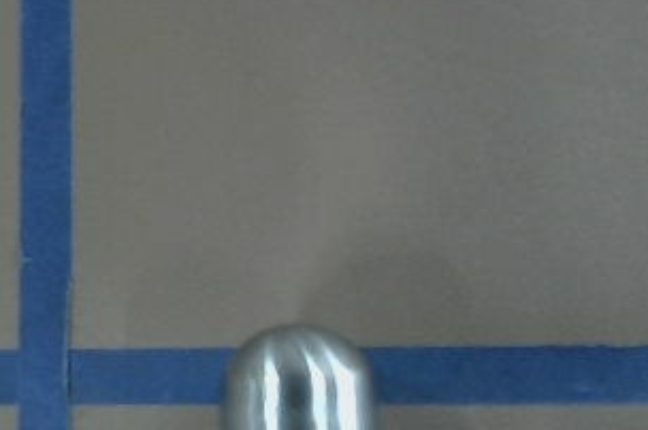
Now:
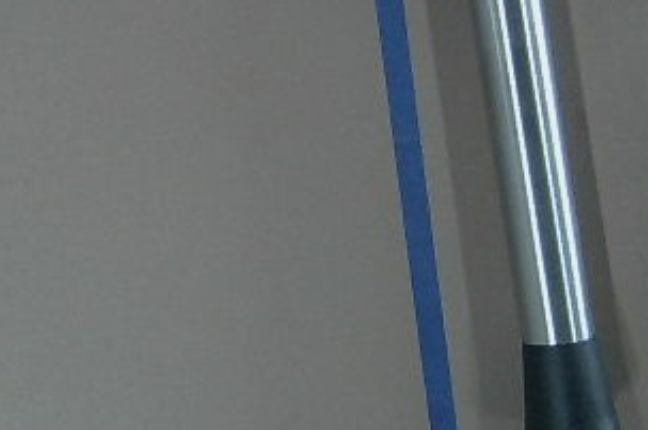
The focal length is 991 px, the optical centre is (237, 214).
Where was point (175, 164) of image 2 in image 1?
out of view
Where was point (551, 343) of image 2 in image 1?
out of view
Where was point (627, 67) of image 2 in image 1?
out of view
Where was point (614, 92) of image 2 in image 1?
out of view
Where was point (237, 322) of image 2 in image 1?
out of view
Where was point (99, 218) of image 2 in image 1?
out of view
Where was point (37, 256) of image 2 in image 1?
out of view
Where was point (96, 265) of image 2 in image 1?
out of view
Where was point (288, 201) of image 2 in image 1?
out of view
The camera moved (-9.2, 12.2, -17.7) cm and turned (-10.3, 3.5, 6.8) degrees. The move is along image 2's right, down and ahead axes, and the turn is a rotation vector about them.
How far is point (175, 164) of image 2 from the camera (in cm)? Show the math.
In image 1: out of view, so can't triangulate
Depth: about 36.7 cm
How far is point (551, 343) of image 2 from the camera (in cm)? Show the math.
In image 1: out of view, so can't triangulate
Depth: about 35.0 cm
